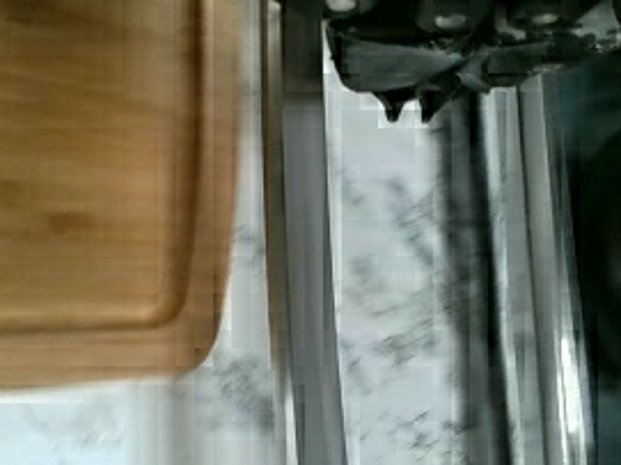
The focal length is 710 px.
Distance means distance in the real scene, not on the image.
> Let me check the distance from point 170,450 to point 113,456. A rough figure will do.
About 20 mm.
> I'd like to know which is nearer the camera: point 489,170 or point 113,456.
Point 113,456.
> Find the depth of point 99,60. A rough figure will do.
About 202 mm.
> how about point 35,44, is it farther than 400 mm from the camera
Answer yes or no.
No.
> point 170,450 vs point 454,328, which is further away
Point 454,328.
> Depth estimate for point 200,390, please. A rough figure will do.
About 235 mm.
> Work out how far point 454,328 is from point 200,390. A rough figure will do.
About 149 mm.
